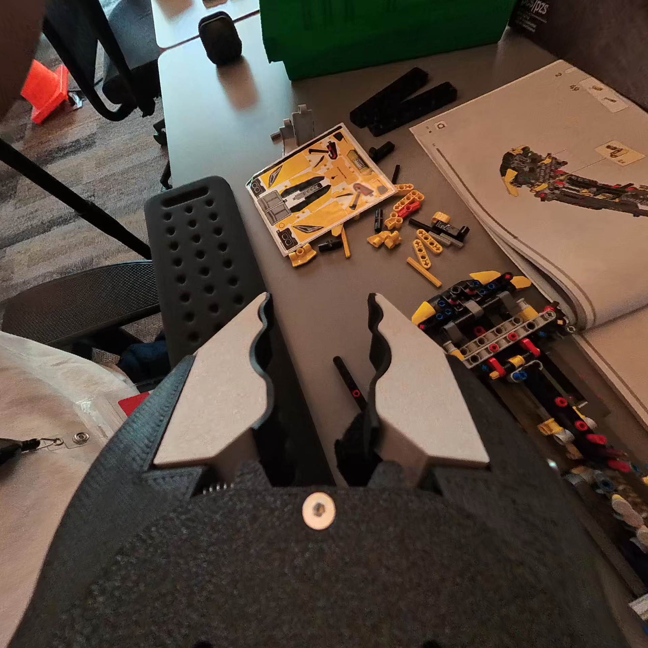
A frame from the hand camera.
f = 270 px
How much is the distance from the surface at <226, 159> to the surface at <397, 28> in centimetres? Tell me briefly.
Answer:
approx 24.9 cm
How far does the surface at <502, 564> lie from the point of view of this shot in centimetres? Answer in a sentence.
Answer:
It's 4.3 cm away.
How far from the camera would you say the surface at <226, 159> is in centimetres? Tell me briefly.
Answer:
About 34.3 cm from the camera.
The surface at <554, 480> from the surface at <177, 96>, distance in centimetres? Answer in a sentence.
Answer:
I get 56.8 cm.
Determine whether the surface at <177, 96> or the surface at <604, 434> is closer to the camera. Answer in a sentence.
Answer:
The surface at <604, 434> is closest.
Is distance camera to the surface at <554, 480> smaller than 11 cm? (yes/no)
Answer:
Yes.
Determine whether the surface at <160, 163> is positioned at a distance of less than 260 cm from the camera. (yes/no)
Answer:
Yes.
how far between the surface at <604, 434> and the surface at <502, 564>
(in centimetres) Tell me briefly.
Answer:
approx 22.4 cm
